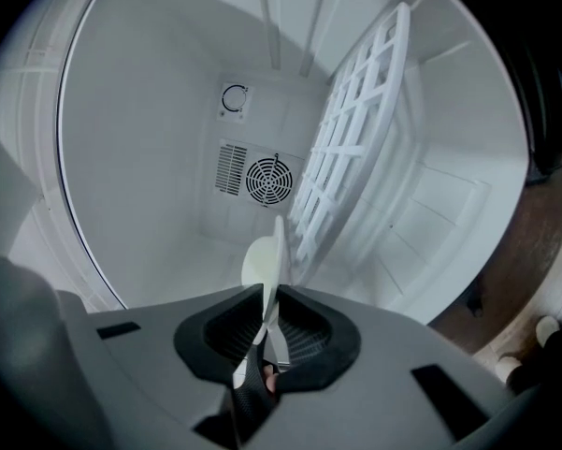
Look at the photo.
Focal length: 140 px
The fan vent located at [268, 180] is at a depth of 9.1 inches.
Of the spot at pixel [224, 153] and the spot at pixel [174, 195], the lower depth value goes to the spot at pixel [174, 195].
Relative to the camera, the spot at pixel [252, 160] sits at a depth of 8.7 inches.
The spot at pixel [174, 195] and the spot at pixel [378, 294] sit about 15.4 inches from each other.
Of the spot at pixel [395, 239] and the spot at pixel [373, 262], the one with the larger depth is the spot at pixel [373, 262].
The photo places the spot at pixel [286, 181] at a depth of 9.2 inches.
The range from the camera to the spot at pixel [378, 294] is 9.0 inches.
The Euclidean distance from the fan vent located at [268, 180] to the spot at pixel [395, 239] measures 10.1 inches.
